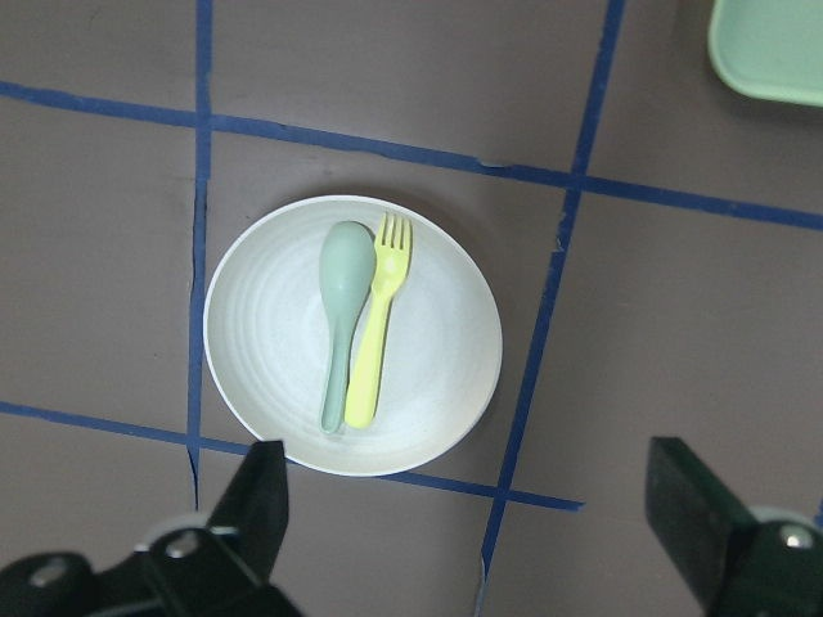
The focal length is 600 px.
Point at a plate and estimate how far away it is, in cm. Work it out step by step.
Pixel: (264, 320)
Edge pixels: (205, 335), (500, 335)
Size in the image = 500 - 205 = 295 px
Physical size ≈ 19.7 cm
Distance = focal length · physical size / size in the image = 600 · 19.7 / 295 = 40.1 cm
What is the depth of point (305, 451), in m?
0.434
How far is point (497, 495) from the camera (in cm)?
46.4
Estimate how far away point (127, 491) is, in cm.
48.1
